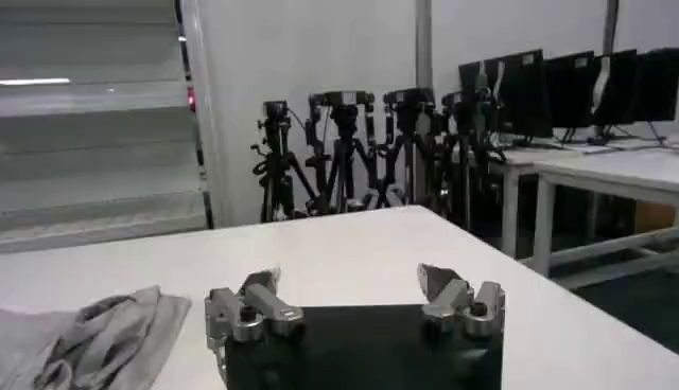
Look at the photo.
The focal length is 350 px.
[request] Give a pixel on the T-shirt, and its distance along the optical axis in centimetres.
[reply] (96, 329), 36.3 centimeters
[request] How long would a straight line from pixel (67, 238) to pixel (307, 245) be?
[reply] 79.8 centimeters
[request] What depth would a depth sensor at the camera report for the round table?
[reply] not in view
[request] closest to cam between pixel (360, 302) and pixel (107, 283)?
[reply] pixel (360, 302)
